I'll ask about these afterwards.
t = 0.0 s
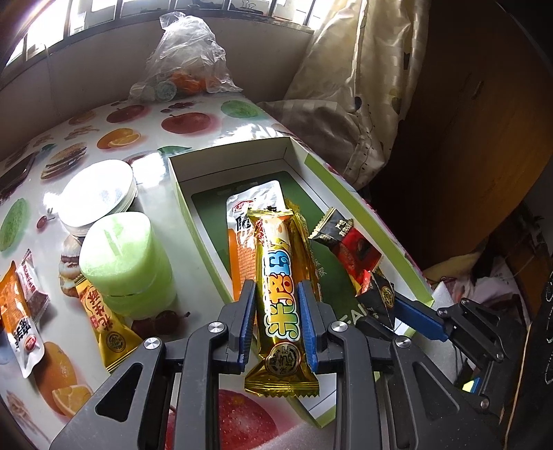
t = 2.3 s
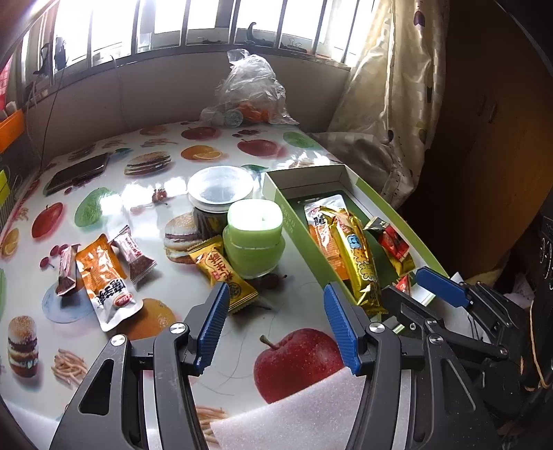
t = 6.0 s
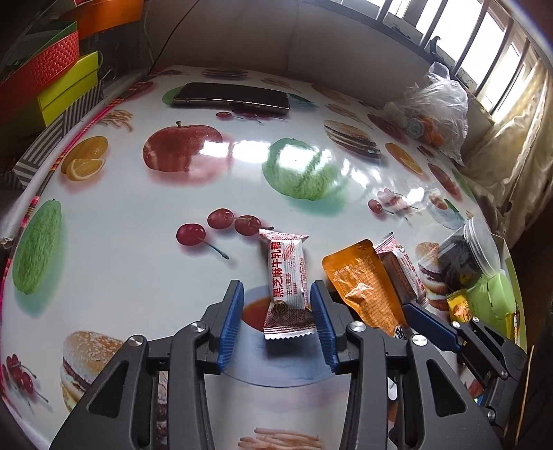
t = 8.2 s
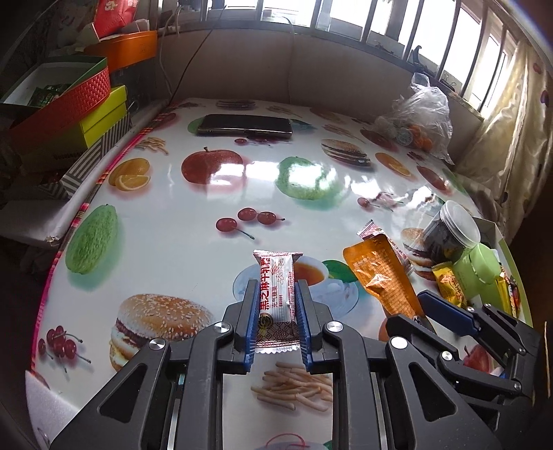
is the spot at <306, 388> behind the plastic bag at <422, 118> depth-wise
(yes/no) no
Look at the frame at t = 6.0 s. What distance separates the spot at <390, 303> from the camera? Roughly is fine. Looks like 14 cm.
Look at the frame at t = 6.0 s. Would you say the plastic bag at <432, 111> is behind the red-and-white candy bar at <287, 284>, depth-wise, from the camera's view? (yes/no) yes
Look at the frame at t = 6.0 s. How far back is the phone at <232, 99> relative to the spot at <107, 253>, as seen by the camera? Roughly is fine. The phone at <232, 99> sits 13 cm further back.
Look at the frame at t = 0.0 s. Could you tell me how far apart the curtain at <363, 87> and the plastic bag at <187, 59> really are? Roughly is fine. That's roughly 43 cm.
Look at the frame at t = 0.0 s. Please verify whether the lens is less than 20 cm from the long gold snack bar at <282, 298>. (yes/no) yes
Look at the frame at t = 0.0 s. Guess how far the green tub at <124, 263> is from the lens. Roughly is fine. Maybe 9 cm.
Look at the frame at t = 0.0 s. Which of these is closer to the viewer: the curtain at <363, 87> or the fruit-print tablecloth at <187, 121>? The fruit-print tablecloth is the nearer one.
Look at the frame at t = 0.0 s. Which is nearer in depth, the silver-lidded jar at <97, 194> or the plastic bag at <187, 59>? The nearer one is the silver-lidded jar.
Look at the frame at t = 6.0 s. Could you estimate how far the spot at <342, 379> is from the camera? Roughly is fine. The depth is 11 cm.
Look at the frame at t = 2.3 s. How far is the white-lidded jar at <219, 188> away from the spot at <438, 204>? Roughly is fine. Close to 93 cm.
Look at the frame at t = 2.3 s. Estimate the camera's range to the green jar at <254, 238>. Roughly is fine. The depth is 17 cm.
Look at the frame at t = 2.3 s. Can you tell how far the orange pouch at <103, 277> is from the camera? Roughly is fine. Around 17 cm.
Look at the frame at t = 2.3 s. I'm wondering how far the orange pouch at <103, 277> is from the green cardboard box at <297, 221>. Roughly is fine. It comes to 22 cm.
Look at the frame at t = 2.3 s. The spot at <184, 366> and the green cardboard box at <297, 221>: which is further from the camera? The green cardboard box at <297, 221> is deeper.
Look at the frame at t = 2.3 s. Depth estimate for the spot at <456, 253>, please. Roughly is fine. Estimated at 66 cm.
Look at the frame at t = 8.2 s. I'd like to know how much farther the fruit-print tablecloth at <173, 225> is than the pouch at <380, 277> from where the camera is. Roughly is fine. by 5 cm
